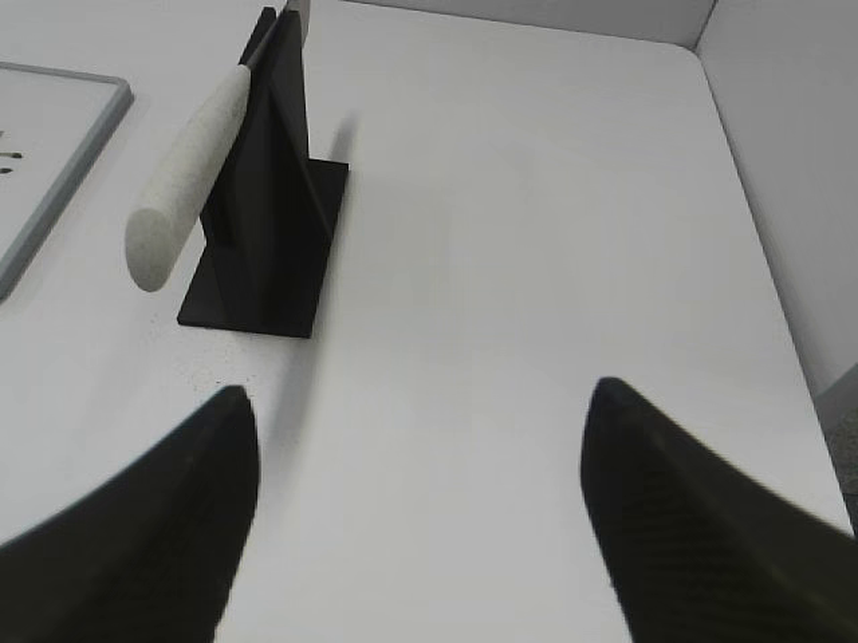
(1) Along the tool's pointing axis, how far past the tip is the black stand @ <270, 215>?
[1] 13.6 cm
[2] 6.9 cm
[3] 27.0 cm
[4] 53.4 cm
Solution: 3
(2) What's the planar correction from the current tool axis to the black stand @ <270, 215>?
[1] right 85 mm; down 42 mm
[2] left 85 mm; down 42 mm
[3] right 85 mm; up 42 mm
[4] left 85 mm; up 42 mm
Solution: 2
